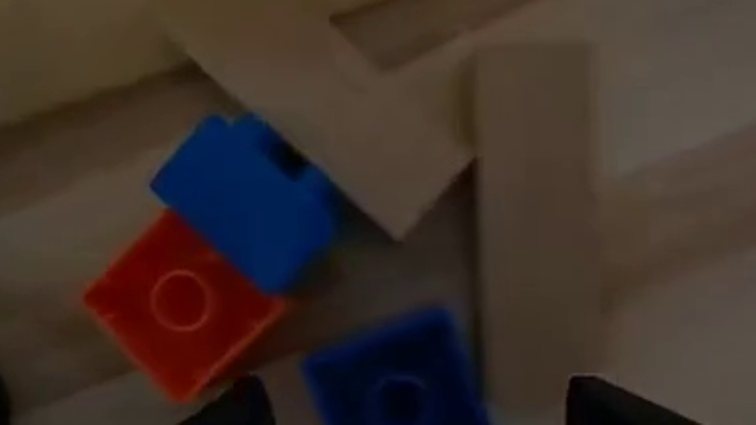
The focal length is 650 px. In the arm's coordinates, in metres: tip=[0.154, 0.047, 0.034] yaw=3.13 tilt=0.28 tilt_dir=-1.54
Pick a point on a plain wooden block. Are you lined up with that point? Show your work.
Plain wooden block: pixel (262, 42)
Where the gripper would land: (415, 372)
Offset right in the image ≈ -0.033 m
Offset up in the image ≈ 0.070 m
Image right, in the arm's axes = (cos(yaw), sin(yaw)) = (cos(3.13), sin(3.13)) = (-1.000, 0.012)
Image up, in the arm's axes = (-sin(yaw), cos(yaw)) = (-0.012, -1.000)
Move = offset right × image right + offset up × image up = -0.033 × (-1.000, 0.012) + 0.070 × (-0.012, -1.000) = (0.032, -0.070) m
New position = tip + move = (0.154, 0.047) + (0.032, -0.070) = (0.186, -0.023) m
Distance to move = √(0.032² + (-0.070)²) = 0.077 m
Lined up (within 0.02 m)? 0.077 ≥ 0.02, so no
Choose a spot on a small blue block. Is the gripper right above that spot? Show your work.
Small blue block: pixel (389, 382)
Where the gripper would land: (415, 372)
Offset right in the image ≈ -0.006 m
Offset up in the image ≈ -0.002 m
Image right, in the arm's axes = (cos(yaw), sin(yaw)) = (cos(3.13), sin(3.13)) = (-1.000, 0.012)
Image up, in the arm's axes = (-sin(yaw), cos(yaw)) = (-0.012, -1.000)
Move = offset right × image right + offset up × image up = -0.006 × (-1.000, 0.012) + (-0.002) × (-0.012, -1.000) = (0.006, 0.002) m
New position = tip + move = (0.154, 0.047) + (0.006, 0.002) = (0.160, 0.049) m
Distance to move = √(0.006² + 0.002²) = 0.006 m
Lined up (within 0.02 m)? 0.006 < 0.02, so yes
